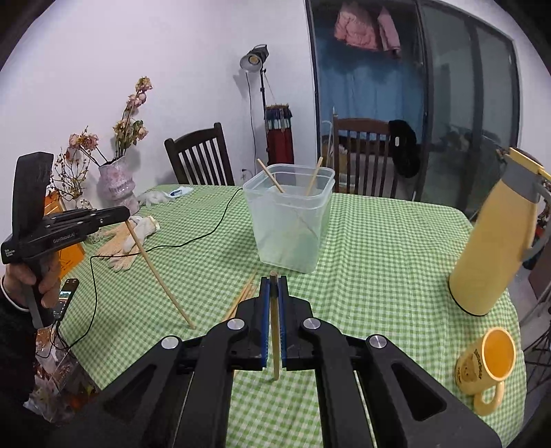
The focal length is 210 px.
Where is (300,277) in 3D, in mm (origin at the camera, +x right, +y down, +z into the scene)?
(53, 97, 409)

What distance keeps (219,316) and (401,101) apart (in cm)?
321.8

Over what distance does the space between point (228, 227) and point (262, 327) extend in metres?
0.518

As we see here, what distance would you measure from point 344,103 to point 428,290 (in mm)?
2969

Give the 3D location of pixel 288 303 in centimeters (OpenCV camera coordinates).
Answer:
(0.6, 3.4, 9.1)

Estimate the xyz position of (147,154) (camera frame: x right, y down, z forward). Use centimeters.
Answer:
(-62.6, -36.8, 87.4)

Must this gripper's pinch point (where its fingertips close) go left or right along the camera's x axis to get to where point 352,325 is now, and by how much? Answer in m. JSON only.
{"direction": "right", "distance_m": 0.127}

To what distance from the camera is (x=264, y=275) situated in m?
0.421

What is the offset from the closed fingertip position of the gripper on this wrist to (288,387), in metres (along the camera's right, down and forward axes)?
(0.018, 0.185, 0.104)

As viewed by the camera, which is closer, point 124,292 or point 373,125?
point 124,292

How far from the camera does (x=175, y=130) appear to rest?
3.327ft

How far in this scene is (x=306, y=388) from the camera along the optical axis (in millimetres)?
225

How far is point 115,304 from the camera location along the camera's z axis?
36.1 cm

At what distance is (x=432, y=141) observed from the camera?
152.9cm

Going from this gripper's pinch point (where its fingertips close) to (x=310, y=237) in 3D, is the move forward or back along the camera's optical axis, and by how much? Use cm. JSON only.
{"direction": "forward", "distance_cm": 24.3}

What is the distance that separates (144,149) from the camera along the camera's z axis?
33.35 inches

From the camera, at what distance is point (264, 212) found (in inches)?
14.69

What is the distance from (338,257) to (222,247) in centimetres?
27.2

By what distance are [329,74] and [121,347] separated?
3.313m

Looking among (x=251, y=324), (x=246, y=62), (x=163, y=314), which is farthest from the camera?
(x=246, y=62)

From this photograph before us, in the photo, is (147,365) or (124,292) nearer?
(147,365)

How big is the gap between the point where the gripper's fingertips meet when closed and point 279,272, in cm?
30.1

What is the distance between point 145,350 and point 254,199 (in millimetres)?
341

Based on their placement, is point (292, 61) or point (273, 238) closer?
point (273, 238)

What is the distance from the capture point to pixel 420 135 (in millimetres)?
2242

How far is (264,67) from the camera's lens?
1434 mm

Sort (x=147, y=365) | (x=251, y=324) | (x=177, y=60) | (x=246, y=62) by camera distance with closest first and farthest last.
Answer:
(x=147, y=365) < (x=251, y=324) < (x=177, y=60) < (x=246, y=62)
